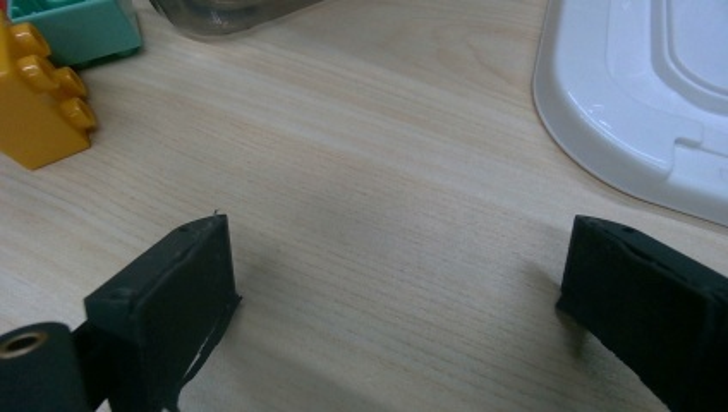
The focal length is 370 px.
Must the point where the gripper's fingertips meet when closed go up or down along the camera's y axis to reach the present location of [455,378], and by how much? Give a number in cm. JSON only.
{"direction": "down", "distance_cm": 3.5}

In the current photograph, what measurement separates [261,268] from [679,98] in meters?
0.142

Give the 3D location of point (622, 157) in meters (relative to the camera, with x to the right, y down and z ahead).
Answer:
(0.074, -0.014, 0.106)

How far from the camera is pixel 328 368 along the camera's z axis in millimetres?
90

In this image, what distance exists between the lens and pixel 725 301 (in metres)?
0.053

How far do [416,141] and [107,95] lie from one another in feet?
0.366

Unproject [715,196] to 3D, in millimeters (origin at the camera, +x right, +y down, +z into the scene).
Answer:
(96, -2, 101)

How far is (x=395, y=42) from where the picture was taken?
144 millimetres

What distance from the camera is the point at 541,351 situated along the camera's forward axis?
91mm

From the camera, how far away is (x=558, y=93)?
11.7cm

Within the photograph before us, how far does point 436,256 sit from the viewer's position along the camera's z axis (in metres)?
0.103

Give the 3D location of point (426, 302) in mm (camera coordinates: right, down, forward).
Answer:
(16, 25, 97)

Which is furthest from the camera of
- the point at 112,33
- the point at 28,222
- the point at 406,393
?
the point at 112,33

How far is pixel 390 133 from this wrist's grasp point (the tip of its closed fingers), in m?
0.032

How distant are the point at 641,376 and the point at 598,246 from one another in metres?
0.024

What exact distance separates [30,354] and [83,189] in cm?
9.0

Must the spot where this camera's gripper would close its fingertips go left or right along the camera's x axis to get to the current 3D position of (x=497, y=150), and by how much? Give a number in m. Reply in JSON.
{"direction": "right", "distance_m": 0.034}

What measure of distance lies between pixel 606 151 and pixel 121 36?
165 millimetres

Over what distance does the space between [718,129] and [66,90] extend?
19.9 cm

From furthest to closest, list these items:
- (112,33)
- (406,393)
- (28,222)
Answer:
(112,33), (28,222), (406,393)

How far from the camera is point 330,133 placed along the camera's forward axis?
124mm

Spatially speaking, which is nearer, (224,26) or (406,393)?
(406,393)

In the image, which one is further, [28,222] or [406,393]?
[28,222]

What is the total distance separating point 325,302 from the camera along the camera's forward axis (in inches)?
3.83

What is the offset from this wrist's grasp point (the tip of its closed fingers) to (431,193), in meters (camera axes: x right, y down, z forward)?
(0.012, -0.010, 0.000)

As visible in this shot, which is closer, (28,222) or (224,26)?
(28,222)

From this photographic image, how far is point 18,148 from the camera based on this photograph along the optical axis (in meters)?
0.109
